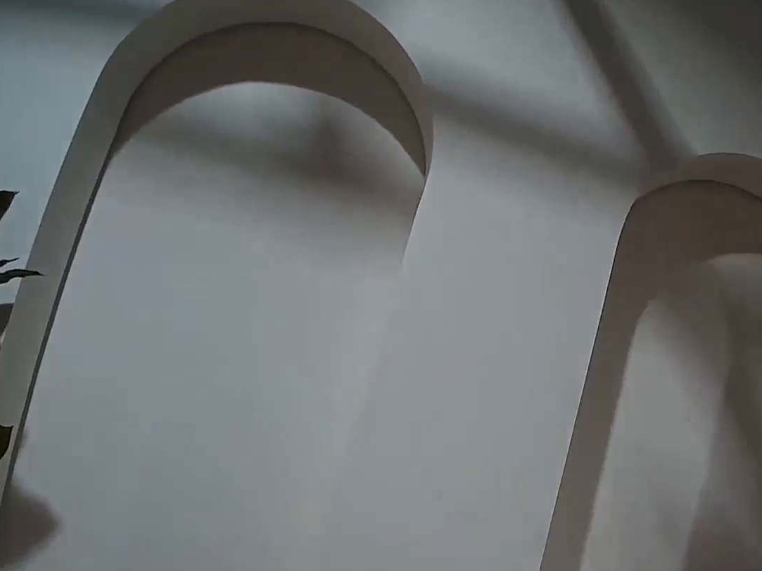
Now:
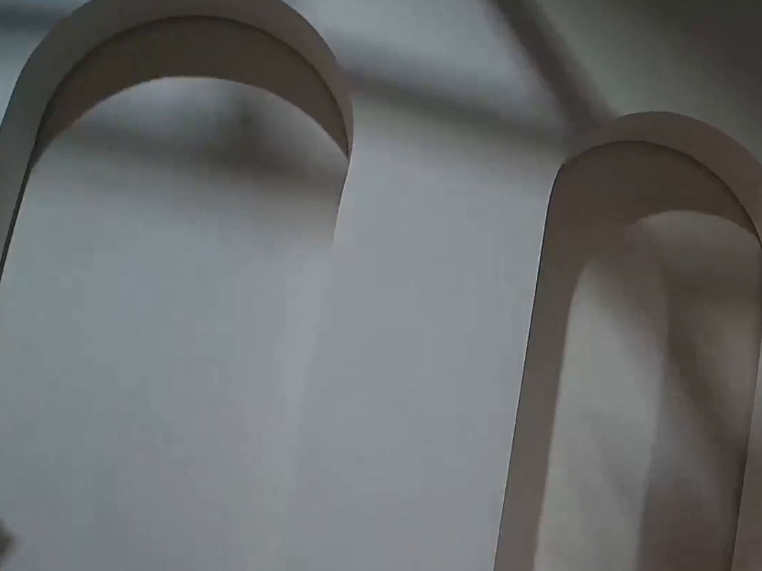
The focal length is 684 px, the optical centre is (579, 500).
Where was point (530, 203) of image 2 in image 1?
[600, 235]
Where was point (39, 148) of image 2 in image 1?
[119, 140]
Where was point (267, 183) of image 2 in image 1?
[342, 195]
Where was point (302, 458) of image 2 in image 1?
[353, 471]
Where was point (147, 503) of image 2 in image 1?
[195, 500]
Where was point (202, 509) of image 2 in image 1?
[249, 512]
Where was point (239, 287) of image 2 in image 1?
[306, 296]
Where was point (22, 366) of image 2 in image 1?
[85, 354]
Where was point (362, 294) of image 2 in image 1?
[427, 313]
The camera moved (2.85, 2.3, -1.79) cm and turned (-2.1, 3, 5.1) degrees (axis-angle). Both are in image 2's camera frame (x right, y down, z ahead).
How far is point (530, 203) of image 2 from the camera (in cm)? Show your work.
Same point in image 1: (600, 235)
Lens distortion: small
Corrected for the turn = (600, 235) rotated by (2.1, -3, -5.1) degrees = (539, 206)
Shift in x = 539 - 530 = 9 px, too small to triangulate
Depth: about 168.0 cm
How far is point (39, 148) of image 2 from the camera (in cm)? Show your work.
Same point in image 1: (119, 140)
Lens distortion: too large to triangulate
Depth: about 144.4 cm
